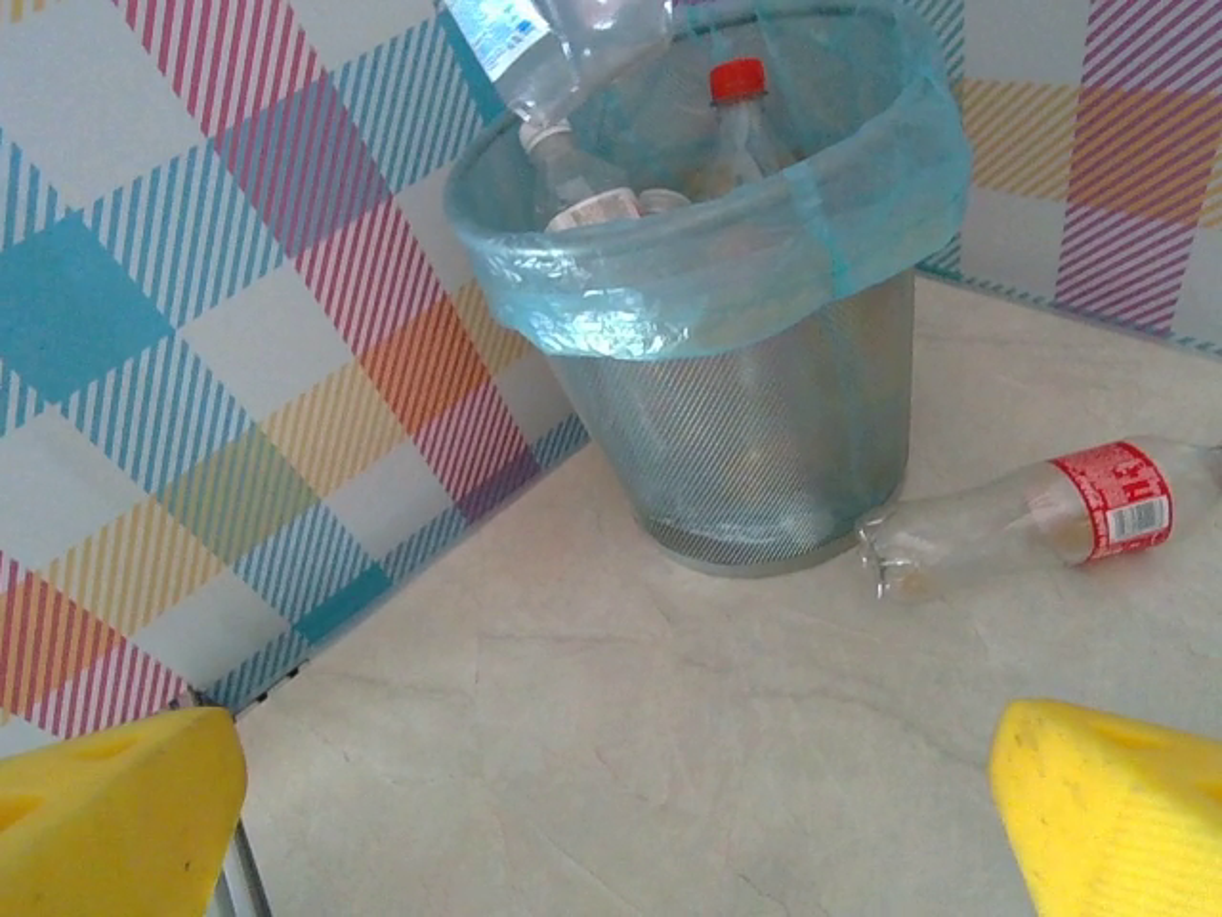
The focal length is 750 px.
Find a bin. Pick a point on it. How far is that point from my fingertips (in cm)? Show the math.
Where the fingertips would meet: at (614, 744), depth ~ 9.3 cm
Bin: at (722, 339), depth ~ 32.2 cm
Ahead = object depth - fingertip depth = 32.2 - 9.3 = 22.9 cm
Right of the fingertips ~ 5.0 cm
Down from the fingertips ~ -8.7 cm
Total distance = sqrt(ahead**2 + right**2 + down**2) = sqrt(22.9**2 + 5.0**2 + (-8.7)**2) = 25.0 cm
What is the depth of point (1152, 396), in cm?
51.4
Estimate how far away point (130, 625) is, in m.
0.564
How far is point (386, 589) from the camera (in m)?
0.690
